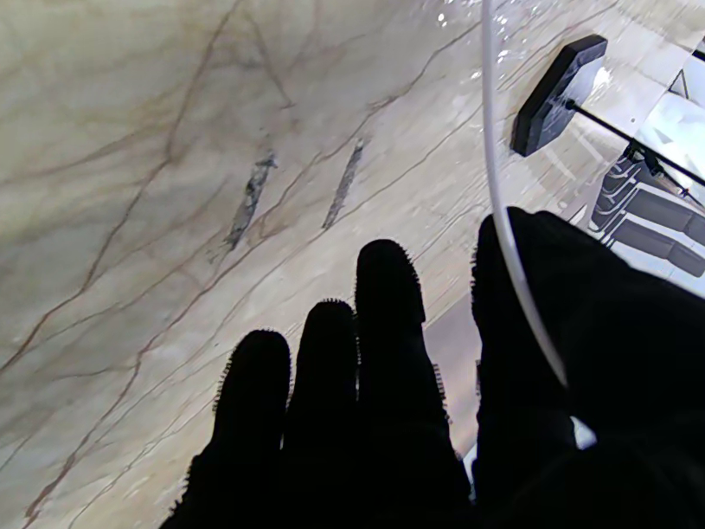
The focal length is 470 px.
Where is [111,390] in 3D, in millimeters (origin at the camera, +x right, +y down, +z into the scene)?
(-94, 49, 197)

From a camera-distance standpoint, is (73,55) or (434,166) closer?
(73,55)

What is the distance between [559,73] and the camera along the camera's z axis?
29.8 cm

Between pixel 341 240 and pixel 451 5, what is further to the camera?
pixel 341 240

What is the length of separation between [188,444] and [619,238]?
38.42 inches

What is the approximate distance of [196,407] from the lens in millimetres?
261

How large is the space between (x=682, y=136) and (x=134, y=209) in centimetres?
470.2

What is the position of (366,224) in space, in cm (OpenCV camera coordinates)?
(0.9, -2.2, 26.1)

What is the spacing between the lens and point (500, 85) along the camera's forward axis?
26.5 cm

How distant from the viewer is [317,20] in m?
0.143

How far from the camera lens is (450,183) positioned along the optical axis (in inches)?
12.22

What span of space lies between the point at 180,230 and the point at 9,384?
69 millimetres

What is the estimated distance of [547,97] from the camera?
0.304m

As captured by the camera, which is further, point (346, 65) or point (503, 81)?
point (503, 81)

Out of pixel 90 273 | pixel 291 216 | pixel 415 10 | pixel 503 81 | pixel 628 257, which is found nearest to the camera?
pixel 90 273

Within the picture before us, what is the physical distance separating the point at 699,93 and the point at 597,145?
4.370 m

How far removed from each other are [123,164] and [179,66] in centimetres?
3.0

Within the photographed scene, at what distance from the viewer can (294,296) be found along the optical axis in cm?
25.7

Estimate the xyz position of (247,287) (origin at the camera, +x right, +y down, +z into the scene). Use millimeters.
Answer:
(-46, 10, 219)

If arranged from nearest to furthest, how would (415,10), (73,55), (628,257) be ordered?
1. (73,55)
2. (415,10)
3. (628,257)

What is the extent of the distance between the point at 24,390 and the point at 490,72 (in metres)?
0.245

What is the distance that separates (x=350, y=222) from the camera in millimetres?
246

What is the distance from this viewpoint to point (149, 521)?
323 millimetres
